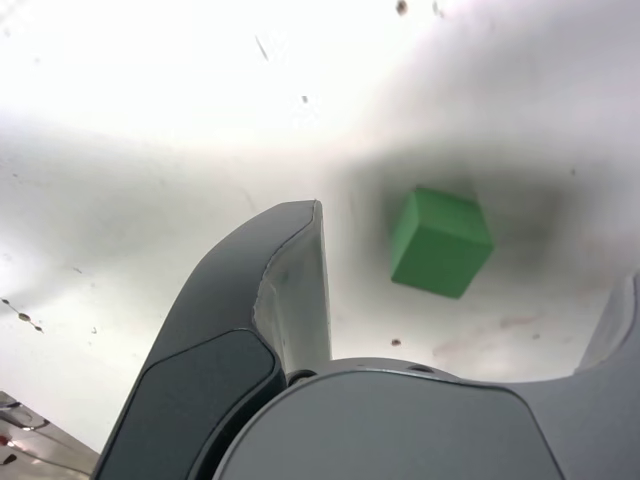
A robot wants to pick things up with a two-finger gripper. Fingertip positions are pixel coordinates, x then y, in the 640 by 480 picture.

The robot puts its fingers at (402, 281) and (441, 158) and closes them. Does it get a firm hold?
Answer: Yes

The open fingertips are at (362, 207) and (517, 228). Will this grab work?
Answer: Yes

